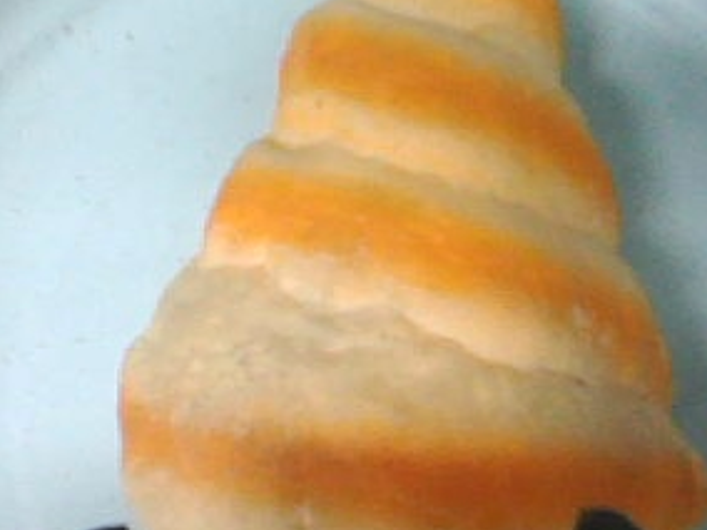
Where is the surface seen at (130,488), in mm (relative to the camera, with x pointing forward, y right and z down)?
(173, -32, 32)

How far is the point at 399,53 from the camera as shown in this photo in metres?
0.176

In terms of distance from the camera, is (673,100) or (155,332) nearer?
(155,332)

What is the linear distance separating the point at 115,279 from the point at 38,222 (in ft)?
0.052

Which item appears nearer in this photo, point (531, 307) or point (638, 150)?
point (531, 307)

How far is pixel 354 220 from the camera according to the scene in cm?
16.4

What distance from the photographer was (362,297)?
160 millimetres

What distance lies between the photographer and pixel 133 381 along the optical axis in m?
0.173

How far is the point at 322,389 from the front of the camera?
6.13 inches

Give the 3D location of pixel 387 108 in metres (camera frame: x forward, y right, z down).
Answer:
(0.172, 0.005, -0.022)

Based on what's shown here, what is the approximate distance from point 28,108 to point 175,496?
76 mm

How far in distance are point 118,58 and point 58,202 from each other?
0.087ft

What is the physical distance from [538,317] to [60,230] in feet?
0.282

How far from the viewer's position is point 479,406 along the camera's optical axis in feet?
0.499

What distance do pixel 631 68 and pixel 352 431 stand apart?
0.092 m

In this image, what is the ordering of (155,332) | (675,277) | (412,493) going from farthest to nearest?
(675,277)
(155,332)
(412,493)

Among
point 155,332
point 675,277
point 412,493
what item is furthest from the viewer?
point 675,277

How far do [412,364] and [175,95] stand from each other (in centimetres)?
7.7

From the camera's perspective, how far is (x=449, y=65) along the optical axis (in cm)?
17.6

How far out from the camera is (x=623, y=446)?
0.158 m

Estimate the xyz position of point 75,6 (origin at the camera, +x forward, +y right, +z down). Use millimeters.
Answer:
(205, -46, -43)

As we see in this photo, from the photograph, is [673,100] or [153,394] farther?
[673,100]

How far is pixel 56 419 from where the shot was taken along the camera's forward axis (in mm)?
199
